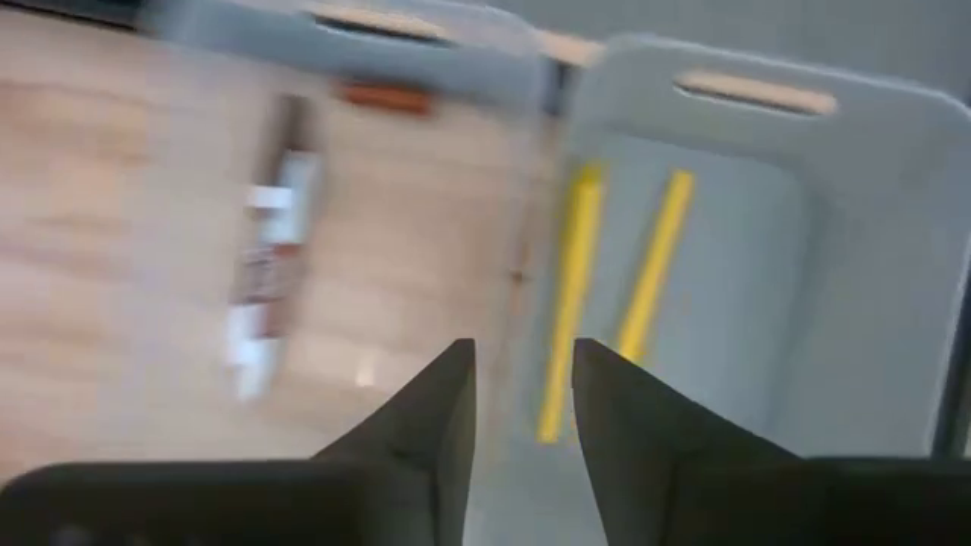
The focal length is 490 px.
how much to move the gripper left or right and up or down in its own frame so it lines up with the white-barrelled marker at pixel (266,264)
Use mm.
118 millimetres left, then 25 millimetres down
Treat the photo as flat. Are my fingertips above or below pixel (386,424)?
Above
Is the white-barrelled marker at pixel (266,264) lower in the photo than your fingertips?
No
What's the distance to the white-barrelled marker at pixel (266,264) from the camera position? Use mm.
About 244 millimetres
